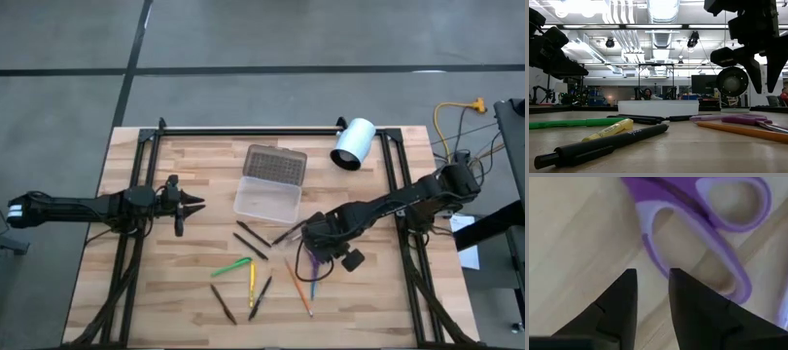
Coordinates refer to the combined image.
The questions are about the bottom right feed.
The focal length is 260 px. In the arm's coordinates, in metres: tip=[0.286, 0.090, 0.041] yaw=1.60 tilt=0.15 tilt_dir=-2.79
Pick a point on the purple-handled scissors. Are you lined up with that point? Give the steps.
Purple-handled scissors: at (700, 215)
Spot straight below the gripper: (656, 255)
Gap right in the image ≈ 0.025 m
Gap up in the image ≈ 0.023 m
Image right, in the arm's axes = (cos(yaw), sin(yaw)) = (cos(1.60), sin(1.60)) = (-0.029, 1.000)
Image up, in the arm's axes = (-sin(yaw), cos(yaw)) = (-1.000, -0.029)
Move = gap right × image right + gap up × image up = 0.025 × (-0.029, 1.000) + 0.023 × (-1.000, -0.029) = (-0.024, 0.024) m
Goal = tip + move = (0.286, 0.090) + (-0.024, 0.024) = (0.262, 0.114) m
Length of the move = √((-0.024)² + 0.024²) = 0.034 m
Lined up (within 0.02 m)? 0.034 ≥ 0.02, so no
